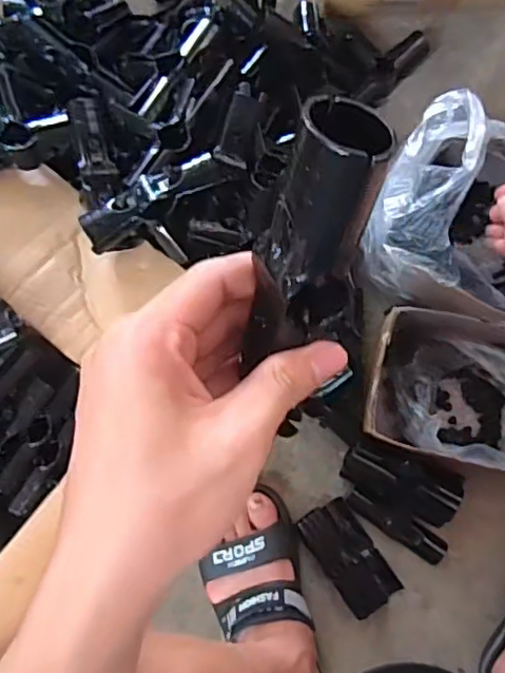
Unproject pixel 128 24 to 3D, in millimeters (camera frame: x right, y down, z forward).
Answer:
(-131, -340, 742)

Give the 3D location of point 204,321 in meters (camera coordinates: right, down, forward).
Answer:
(-0.017, -0.004, 0.242)

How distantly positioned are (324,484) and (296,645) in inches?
7.21

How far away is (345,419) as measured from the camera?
27.21 inches

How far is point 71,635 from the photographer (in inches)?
7.95

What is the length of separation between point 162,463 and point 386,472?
0.494 meters

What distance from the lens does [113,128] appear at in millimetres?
615

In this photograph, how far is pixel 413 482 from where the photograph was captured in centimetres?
65.7

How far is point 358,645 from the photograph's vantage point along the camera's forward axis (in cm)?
67.5

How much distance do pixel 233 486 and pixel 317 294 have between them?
1.554ft

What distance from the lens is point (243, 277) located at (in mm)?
249

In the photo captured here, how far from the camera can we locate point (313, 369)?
0.248m

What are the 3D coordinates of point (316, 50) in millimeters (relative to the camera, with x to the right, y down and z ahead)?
(77, -310, 705)

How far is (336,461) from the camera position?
709 mm

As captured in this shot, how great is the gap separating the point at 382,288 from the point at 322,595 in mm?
362

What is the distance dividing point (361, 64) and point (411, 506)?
521 mm

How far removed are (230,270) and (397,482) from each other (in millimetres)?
488

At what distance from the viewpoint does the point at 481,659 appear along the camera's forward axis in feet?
2.150
